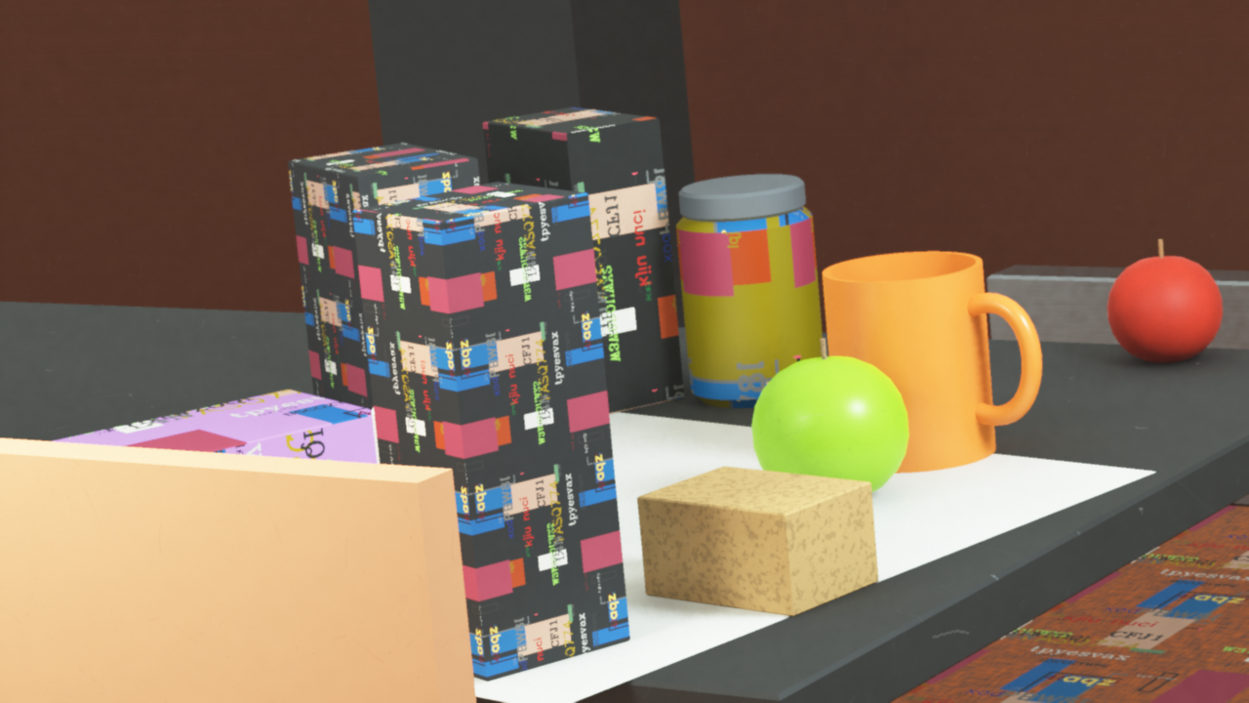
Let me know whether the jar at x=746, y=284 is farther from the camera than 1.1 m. Yep.
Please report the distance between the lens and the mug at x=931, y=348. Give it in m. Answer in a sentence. The camera's distance to the mug at x=931, y=348 comes out to 1.79 m.
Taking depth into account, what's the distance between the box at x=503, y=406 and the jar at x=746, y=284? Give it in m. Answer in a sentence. In the real scene, the box at x=503, y=406 and the jar at x=746, y=284 are separated by 0.49 m, point to point.
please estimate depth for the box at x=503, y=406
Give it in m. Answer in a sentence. The z-distance from the camera to the box at x=503, y=406 is 1.50 m.
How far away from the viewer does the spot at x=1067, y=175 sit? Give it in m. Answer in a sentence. The image puts the spot at x=1067, y=175 at a depth of 4.75 m.
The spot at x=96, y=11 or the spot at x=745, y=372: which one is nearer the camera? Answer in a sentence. Of the spot at x=745, y=372 and the spot at x=96, y=11, the one nearer the lens is the spot at x=745, y=372.
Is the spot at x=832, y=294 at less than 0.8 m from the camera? Nope.
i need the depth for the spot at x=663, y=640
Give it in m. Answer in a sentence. From the viewpoint of this photo, the spot at x=663, y=640 is 1.55 m away.
